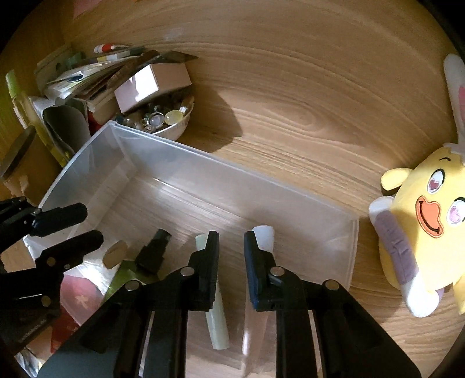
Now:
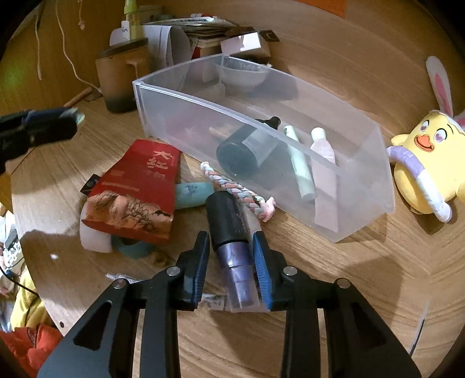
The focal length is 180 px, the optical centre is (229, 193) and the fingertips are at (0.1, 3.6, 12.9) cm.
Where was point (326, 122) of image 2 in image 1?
[275, 209]
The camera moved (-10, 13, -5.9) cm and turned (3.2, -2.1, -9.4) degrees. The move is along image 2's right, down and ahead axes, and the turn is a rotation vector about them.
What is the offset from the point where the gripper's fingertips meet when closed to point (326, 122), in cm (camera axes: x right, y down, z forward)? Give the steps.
Same point in image 1: (275, 209)
Lens distortion: too large to triangulate
Depth by eye ≈ 21.3 cm
Right of the camera ≈ 13.8 cm
Down from the camera ≈ -10.1 cm
From the fingertips = (right, down, depth) − fingertips = (13.8, -10.1, 21.3) − (0.1, 3.6, 12.9) = (13.7, -13.7, 8.4) cm
Would the fingertips close on that exact spot? no
